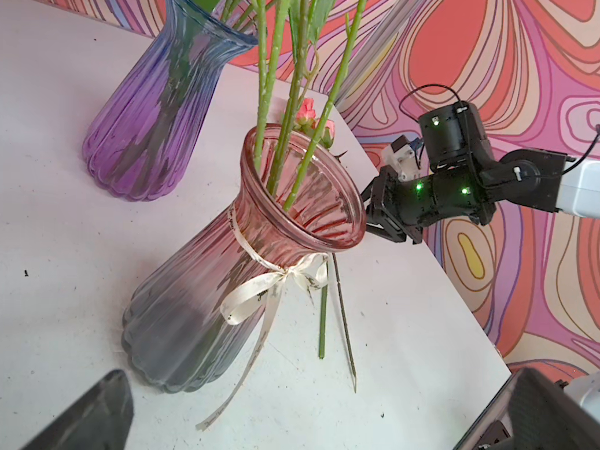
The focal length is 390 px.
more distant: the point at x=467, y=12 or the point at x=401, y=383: the point at x=467, y=12
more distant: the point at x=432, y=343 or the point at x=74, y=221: the point at x=432, y=343
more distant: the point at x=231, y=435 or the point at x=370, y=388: the point at x=370, y=388
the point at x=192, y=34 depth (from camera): 0.315 metres
